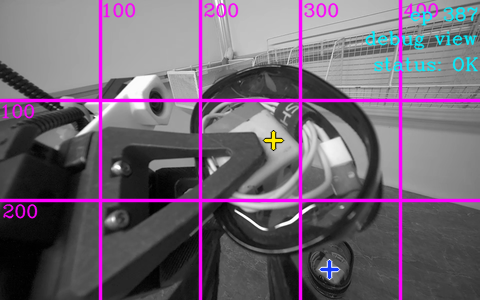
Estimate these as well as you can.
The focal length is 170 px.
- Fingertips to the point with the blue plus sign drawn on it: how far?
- 13.0 in
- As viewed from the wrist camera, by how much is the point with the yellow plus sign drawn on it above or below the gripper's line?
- 2.1 in up
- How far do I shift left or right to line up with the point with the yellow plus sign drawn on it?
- 0.6 in right
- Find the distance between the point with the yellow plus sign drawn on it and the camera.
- 3.3 in
